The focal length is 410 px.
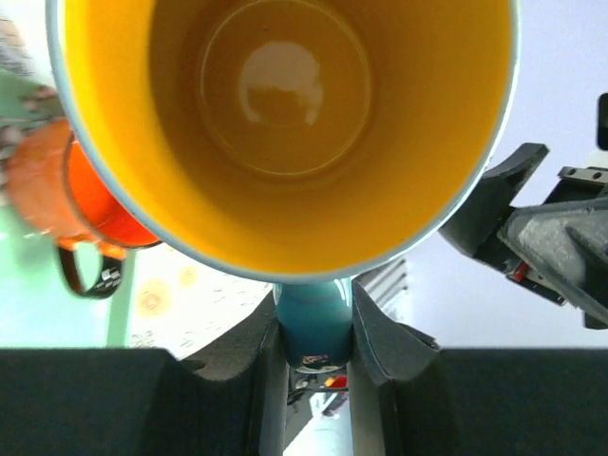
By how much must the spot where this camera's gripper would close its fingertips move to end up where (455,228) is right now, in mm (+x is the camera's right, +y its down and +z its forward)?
(104, -20, 142)

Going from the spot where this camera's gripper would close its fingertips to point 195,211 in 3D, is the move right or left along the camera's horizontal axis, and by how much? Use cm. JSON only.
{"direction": "left", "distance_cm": 3.0}

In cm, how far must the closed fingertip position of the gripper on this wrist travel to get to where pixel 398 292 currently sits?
71.1

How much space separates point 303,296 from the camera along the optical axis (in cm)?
10.5

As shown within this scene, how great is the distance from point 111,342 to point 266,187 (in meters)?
0.260

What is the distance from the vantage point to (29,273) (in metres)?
0.286

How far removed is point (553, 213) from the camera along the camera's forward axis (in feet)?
0.620

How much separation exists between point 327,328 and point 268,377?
2.3cm

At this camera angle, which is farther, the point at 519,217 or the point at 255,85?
the point at 519,217

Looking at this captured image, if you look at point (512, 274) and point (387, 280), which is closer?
point (512, 274)

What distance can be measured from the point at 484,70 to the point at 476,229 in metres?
0.230

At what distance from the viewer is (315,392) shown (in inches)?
22.89

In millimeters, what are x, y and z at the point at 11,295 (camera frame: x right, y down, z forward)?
(-192, 45, 277)

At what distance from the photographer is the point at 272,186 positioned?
13.8cm

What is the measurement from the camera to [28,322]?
0.934ft

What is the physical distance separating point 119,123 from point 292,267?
45mm

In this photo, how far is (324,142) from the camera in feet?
0.484

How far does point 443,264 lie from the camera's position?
802mm

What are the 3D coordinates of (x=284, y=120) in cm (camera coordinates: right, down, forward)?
(-0.7, -3.8, 14.5)

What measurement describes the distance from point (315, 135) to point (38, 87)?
232 mm

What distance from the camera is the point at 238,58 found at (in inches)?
5.43

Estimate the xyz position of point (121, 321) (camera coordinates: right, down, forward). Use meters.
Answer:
(-0.144, 0.074, 0.329)

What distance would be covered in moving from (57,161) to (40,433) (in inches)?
9.01

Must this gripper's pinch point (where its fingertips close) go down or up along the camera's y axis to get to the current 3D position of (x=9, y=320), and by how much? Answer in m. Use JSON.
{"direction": "down", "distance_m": 0.041}

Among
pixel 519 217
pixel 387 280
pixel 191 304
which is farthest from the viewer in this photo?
pixel 387 280

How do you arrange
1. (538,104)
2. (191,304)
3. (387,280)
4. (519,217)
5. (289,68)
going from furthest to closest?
(387,280) → (538,104) → (191,304) → (519,217) → (289,68)
